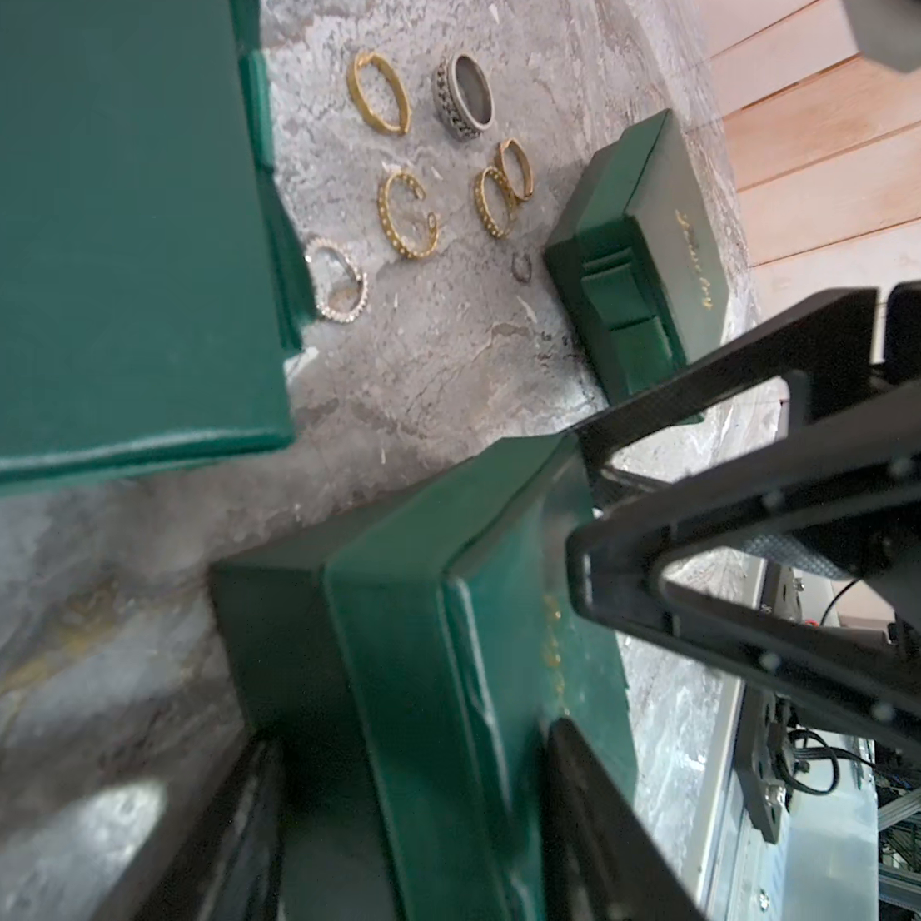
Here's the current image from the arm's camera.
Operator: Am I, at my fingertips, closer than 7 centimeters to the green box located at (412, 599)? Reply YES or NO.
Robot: YES.
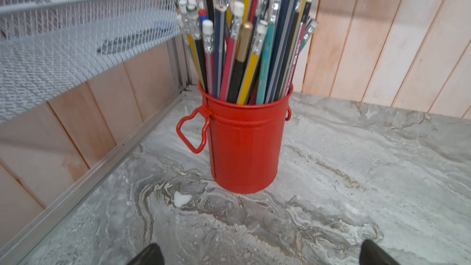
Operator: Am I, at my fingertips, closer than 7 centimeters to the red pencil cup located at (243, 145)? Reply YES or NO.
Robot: NO.
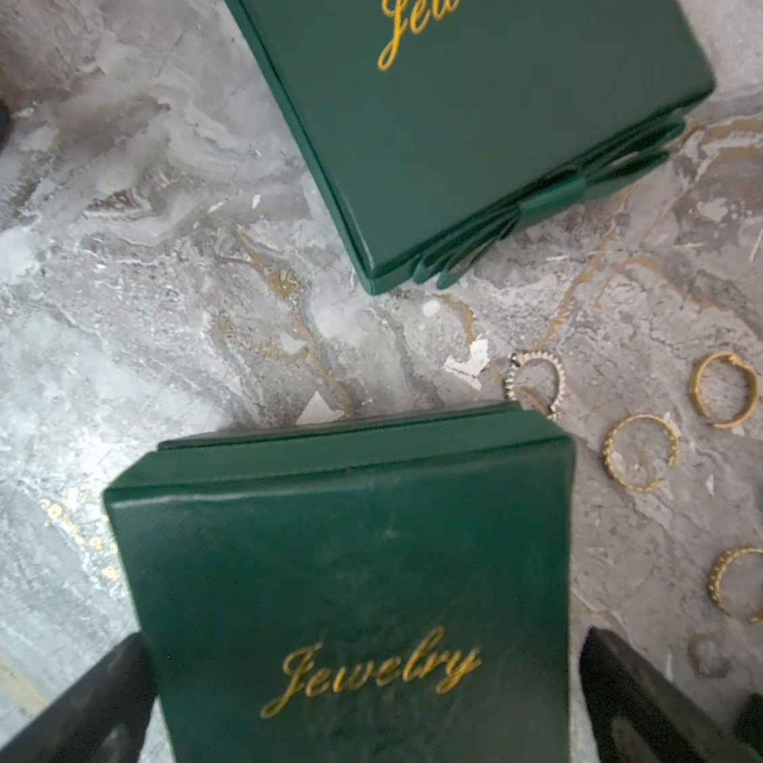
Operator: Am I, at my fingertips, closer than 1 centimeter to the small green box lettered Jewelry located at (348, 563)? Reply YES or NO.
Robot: NO.
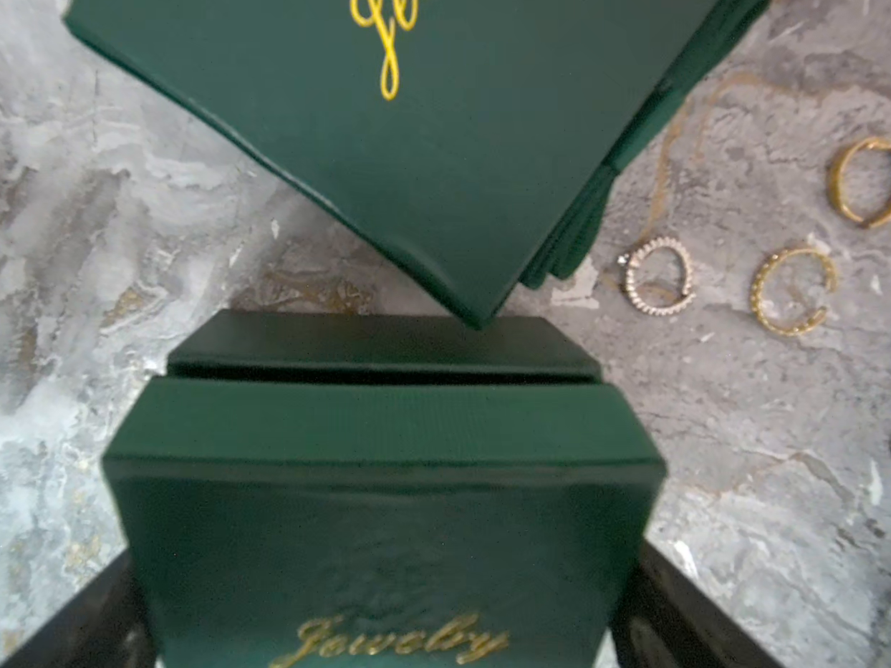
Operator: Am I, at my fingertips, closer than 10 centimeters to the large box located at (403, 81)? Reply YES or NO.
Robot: YES.
